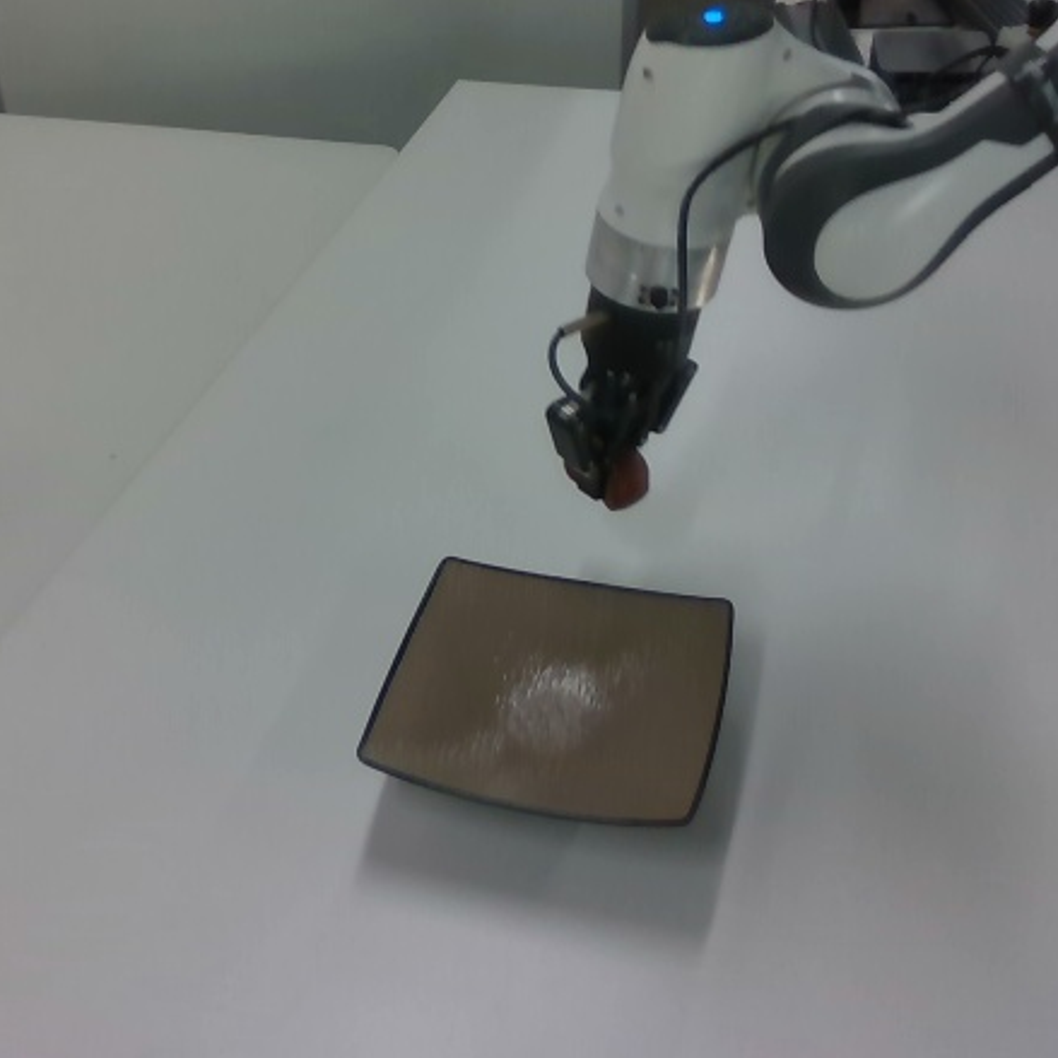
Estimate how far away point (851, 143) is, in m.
0.81
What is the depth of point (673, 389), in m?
1.05
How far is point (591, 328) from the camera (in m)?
0.98
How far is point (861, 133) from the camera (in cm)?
81.6
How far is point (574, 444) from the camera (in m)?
1.00
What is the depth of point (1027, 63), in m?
0.77
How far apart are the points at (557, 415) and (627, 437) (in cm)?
9.3
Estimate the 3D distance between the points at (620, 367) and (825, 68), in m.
0.22
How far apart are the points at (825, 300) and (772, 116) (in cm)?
12.2
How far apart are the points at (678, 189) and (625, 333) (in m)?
0.11
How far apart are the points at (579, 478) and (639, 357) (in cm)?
12.7
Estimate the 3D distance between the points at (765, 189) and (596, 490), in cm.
27.9
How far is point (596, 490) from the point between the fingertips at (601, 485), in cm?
2.4
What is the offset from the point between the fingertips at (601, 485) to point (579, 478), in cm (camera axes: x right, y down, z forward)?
-1.9, -0.5, -2.4
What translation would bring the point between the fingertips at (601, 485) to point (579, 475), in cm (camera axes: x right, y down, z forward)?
-1.9, -0.7, -2.5
